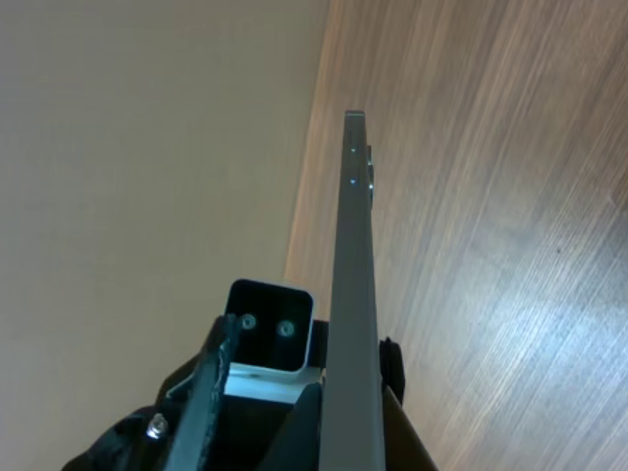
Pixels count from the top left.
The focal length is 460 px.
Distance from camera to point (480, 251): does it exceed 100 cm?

No.

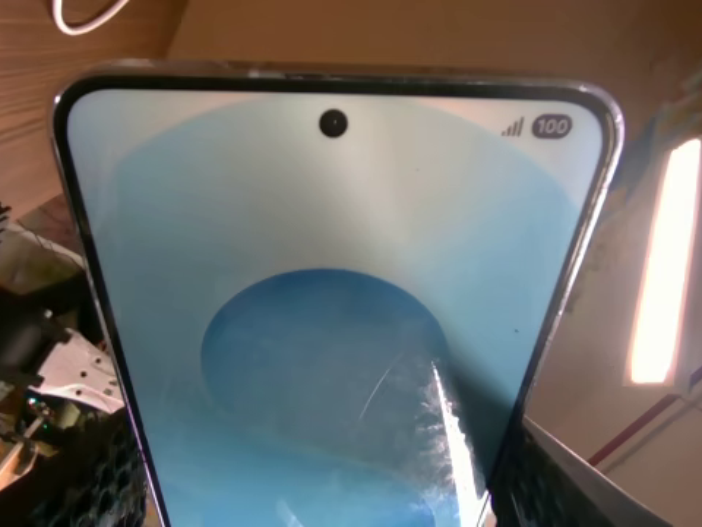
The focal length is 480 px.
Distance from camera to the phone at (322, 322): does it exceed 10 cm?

No.

